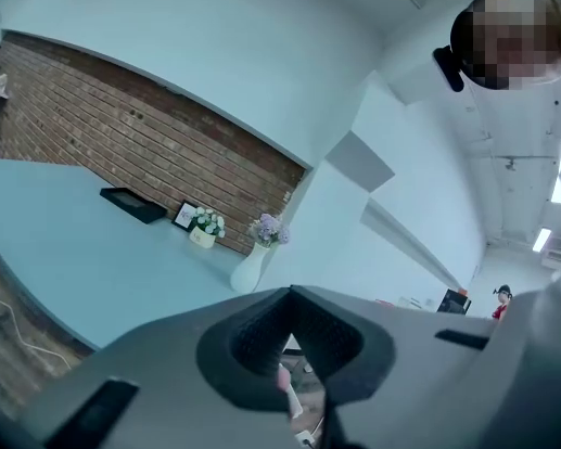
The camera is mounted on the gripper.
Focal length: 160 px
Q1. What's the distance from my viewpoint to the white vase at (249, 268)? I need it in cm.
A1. 61.0 centimeters

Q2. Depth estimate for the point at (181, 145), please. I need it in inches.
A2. 31.4 inches

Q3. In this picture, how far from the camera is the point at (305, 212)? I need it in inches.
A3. 34.5 inches

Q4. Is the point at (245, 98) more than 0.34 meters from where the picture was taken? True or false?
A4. true

